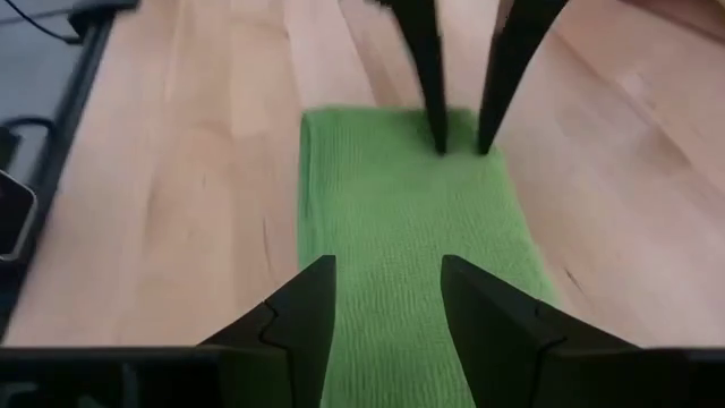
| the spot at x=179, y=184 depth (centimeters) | 20.8 |
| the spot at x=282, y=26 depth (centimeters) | 29.5 |
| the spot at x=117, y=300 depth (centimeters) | 16.9 |
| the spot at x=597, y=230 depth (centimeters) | 16.9 |
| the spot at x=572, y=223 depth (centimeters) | 17.2 |
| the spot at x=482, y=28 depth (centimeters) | 27.0 |
